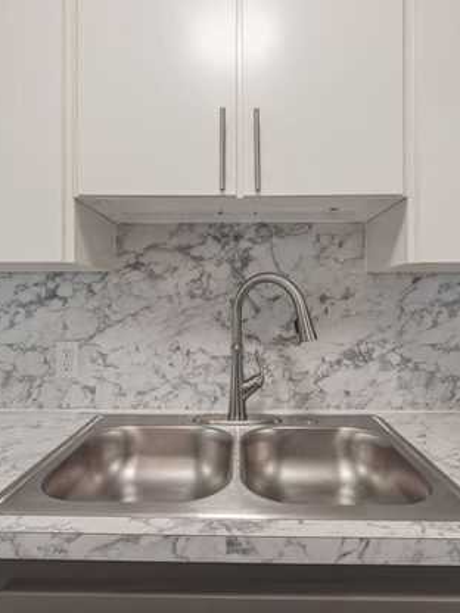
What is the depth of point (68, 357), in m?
1.344
